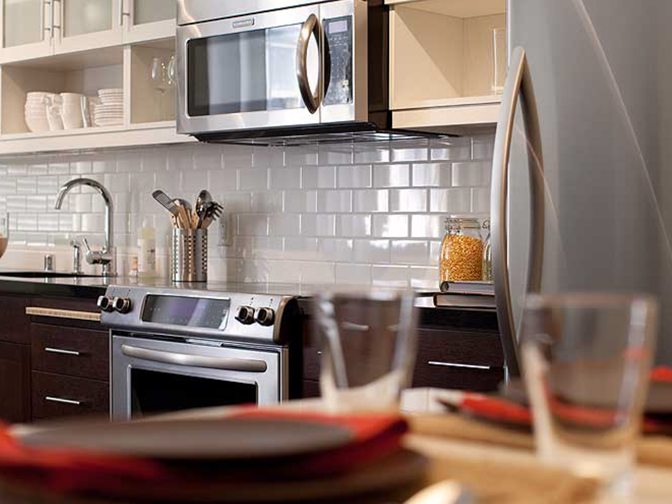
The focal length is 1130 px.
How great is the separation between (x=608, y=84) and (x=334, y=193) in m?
1.62

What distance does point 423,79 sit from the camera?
3.44 metres

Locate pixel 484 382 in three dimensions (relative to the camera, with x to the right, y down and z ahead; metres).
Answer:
(0.36, 0.32, 2.76)

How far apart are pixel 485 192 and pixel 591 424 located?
2877 mm

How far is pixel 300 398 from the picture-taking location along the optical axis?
314cm

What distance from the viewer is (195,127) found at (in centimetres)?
375

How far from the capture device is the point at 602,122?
2.45 m

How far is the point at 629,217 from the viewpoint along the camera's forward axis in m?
2.40

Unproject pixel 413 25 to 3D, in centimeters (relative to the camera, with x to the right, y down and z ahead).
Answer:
(24, -68, 342)

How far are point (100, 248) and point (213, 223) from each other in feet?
2.29

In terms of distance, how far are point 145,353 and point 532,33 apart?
161 centimetres

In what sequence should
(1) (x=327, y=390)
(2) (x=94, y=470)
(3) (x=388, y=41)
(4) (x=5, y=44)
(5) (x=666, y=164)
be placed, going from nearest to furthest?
(2) (x=94, y=470)
(1) (x=327, y=390)
(5) (x=666, y=164)
(3) (x=388, y=41)
(4) (x=5, y=44)

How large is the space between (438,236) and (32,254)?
2266 millimetres

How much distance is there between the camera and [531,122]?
253 centimetres

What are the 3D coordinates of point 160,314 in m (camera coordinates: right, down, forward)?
(-0.54, 0.19, 3.47)

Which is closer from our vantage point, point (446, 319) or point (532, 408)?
point (532, 408)

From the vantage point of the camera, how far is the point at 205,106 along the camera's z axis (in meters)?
3.73

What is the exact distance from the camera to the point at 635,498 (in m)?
0.75

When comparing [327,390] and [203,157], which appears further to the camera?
[203,157]

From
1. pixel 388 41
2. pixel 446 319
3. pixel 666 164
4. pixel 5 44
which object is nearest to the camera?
pixel 666 164

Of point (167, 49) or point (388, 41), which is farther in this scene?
point (167, 49)

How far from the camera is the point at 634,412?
70 centimetres

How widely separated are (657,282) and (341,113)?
1227mm
